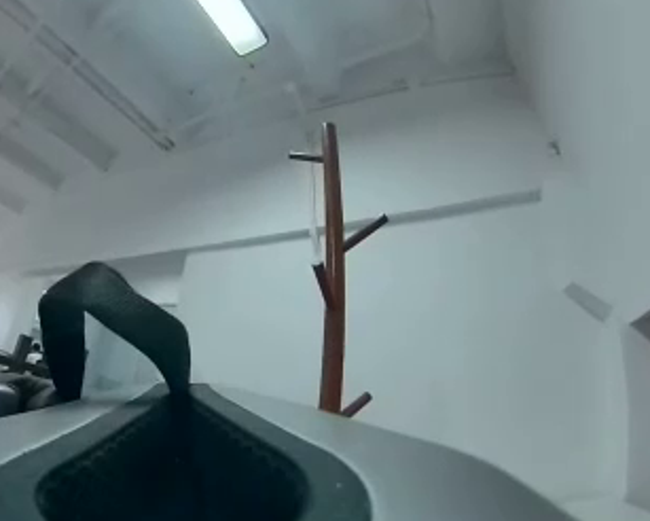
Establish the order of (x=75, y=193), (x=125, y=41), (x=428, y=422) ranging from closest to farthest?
(x=428, y=422) < (x=125, y=41) < (x=75, y=193)

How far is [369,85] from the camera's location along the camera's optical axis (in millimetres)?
2236

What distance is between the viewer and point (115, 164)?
315.2 cm

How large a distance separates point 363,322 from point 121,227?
238.3 centimetres

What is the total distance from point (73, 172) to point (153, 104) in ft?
7.039

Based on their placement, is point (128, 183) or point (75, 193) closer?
point (128, 183)

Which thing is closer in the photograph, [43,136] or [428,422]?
[428,422]

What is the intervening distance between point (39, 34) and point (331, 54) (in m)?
2.308

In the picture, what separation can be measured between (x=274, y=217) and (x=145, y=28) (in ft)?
5.762

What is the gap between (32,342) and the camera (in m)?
2.749

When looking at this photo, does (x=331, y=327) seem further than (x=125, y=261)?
No

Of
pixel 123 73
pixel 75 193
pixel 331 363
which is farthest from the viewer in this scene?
pixel 75 193

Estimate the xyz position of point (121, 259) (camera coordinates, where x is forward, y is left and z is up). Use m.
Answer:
(2.487, 1.793, -0.015)

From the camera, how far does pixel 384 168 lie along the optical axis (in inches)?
78.98

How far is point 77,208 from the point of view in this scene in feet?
10.233

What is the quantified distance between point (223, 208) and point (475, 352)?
182.0cm

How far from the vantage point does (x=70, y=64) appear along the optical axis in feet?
5.769

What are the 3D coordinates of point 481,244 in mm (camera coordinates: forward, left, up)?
(1703, -793, 69)

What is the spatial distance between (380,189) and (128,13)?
7.104ft

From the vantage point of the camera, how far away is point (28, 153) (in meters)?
2.879

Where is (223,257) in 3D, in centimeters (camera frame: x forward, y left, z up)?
(217.5, 69.3, 1.7)

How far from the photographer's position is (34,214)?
3.572 meters

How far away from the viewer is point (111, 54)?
1.886m
